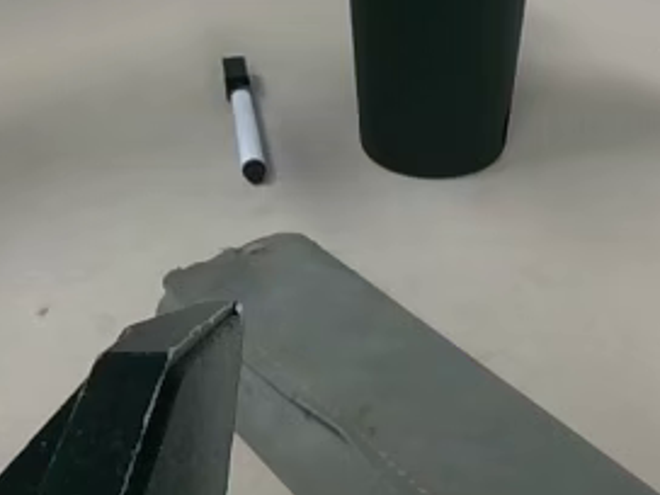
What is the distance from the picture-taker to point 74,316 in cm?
29.8

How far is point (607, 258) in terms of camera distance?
31.6 centimetres

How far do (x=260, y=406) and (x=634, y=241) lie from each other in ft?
0.51

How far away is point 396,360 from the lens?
0.759 ft

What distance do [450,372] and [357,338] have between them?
2.5 centimetres

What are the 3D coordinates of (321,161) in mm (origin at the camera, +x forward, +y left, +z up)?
(377, 3, 34)

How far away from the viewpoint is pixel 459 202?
0.35 m

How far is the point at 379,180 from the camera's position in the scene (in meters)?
0.36

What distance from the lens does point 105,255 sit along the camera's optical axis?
0.33 m

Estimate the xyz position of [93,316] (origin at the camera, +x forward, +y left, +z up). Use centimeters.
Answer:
(29.8, 7.3, -2.2)

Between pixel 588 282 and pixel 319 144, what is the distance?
0.13 m

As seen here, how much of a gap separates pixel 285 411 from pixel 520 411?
5.5 cm

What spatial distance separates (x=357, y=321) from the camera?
0.24 m

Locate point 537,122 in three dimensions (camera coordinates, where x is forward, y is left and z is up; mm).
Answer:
(400, -87, 52)

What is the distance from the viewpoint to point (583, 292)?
0.985 ft

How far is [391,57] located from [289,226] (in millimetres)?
72

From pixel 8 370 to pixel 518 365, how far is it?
0.481 ft

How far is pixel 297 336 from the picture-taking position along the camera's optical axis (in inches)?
9.48
